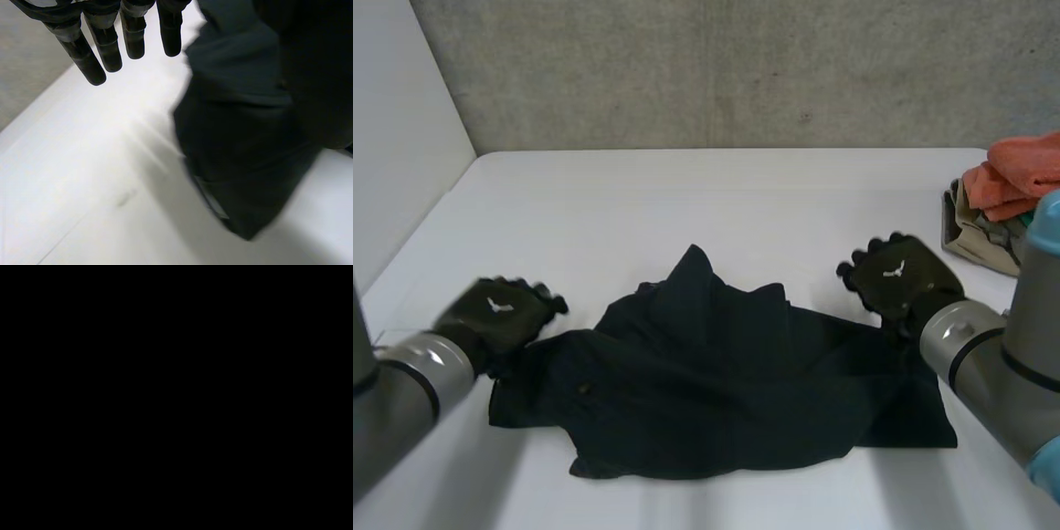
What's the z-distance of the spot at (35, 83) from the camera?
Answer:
642 mm
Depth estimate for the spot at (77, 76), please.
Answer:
643 mm
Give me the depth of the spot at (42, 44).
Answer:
608 mm
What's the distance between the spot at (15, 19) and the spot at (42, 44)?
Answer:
75 mm
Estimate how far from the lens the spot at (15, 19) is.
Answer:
557 mm
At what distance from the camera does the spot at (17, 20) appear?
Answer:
559 mm
